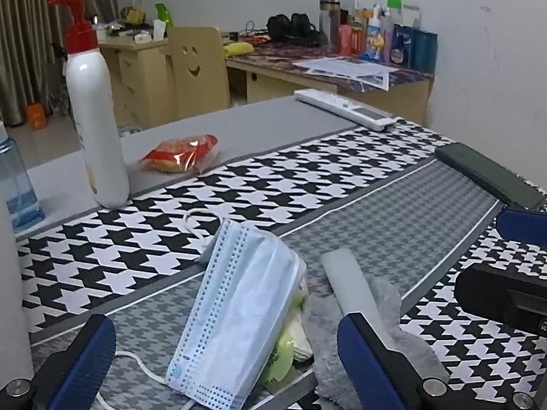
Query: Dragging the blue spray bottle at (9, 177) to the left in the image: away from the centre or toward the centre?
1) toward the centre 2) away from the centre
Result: 2)
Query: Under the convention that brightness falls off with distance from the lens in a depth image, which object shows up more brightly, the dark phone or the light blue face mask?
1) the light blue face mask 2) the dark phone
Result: 1)
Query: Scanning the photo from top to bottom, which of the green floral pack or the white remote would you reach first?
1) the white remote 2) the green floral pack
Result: 1)
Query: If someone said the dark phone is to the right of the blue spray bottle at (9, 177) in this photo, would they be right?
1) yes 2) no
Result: 1)
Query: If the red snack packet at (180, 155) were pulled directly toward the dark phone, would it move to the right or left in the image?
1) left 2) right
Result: 2)
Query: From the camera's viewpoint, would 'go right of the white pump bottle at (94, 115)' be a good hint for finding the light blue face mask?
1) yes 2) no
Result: 1)
